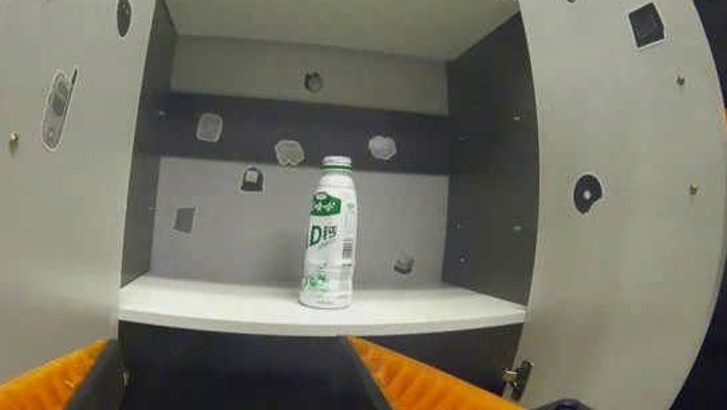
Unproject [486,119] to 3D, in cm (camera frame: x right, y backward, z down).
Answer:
(20.0, -64.8, -14.2)

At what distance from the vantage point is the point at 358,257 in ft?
2.41

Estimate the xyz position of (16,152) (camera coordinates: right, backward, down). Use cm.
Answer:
(-16.8, -15.8, -2.5)

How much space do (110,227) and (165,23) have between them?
37.4cm

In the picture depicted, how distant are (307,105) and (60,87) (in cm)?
53.2

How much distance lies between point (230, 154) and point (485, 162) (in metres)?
0.41

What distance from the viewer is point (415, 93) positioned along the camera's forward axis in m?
0.76

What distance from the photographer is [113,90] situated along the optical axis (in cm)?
29.0

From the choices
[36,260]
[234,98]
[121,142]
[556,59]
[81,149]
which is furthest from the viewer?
[234,98]

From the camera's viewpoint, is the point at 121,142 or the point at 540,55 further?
the point at 540,55

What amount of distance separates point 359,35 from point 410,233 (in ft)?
1.28

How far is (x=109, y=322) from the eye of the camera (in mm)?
344

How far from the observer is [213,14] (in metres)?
0.56

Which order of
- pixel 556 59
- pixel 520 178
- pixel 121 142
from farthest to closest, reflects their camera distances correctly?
pixel 520 178, pixel 556 59, pixel 121 142

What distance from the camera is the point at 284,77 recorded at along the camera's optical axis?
0.70 meters

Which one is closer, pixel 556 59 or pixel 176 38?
pixel 556 59

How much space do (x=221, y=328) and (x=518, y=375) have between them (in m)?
0.37

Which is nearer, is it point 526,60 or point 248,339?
point 526,60

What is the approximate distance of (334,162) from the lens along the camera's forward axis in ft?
1.69

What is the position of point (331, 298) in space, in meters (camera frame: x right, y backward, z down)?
(-0.034, -0.508, 0.127)

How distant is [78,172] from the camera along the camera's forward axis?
24.2cm

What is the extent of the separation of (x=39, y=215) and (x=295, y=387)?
57.0cm

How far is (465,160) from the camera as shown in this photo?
2.344 ft
